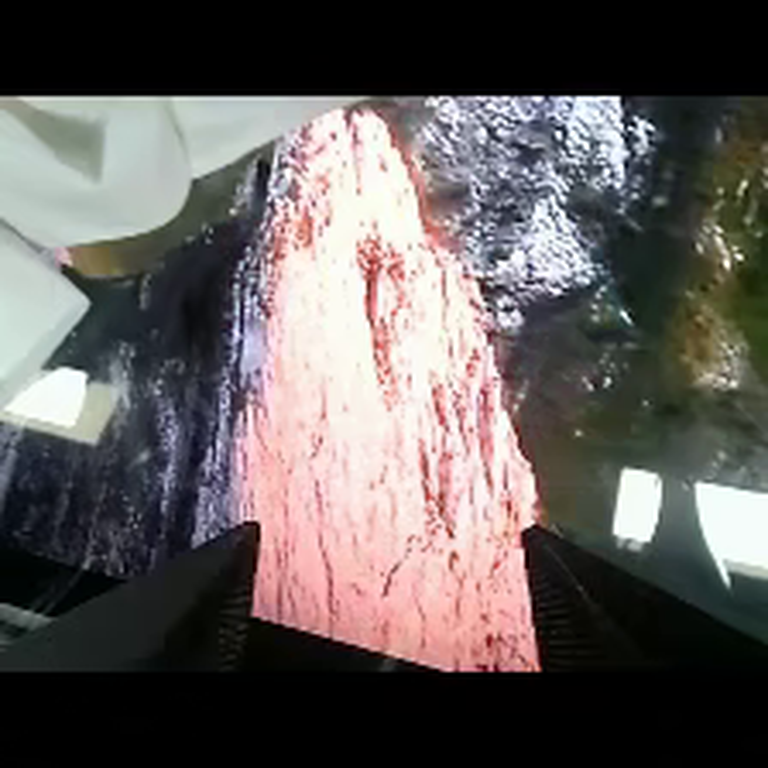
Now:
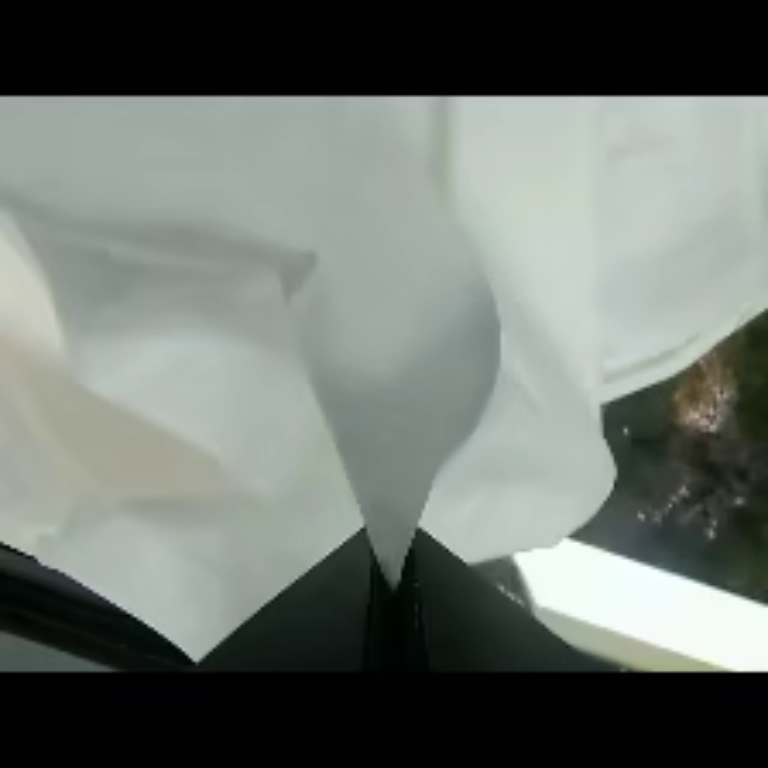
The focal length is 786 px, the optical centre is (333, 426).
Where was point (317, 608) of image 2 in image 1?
on the gripper
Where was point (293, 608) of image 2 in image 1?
on the gripper
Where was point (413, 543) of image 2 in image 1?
on the gripper
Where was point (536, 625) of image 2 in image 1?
on the gripper
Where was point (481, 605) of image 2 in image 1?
on the gripper
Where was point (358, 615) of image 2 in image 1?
on the gripper
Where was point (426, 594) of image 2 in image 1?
on the gripper
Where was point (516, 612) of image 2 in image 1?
on the gripper
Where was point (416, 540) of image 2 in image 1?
on the gripper
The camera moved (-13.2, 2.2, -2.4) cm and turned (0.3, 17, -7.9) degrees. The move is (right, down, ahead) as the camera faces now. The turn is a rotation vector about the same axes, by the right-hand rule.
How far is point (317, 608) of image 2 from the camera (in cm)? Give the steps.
Same point in image 1: it moves with the camera, so can't triangulate
Depth ≈ 12.3 cm
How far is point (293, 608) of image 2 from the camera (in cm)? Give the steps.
Same point in image 1: it moves with the camera, so can't triangulate
Depth ≈ 12.2 cm
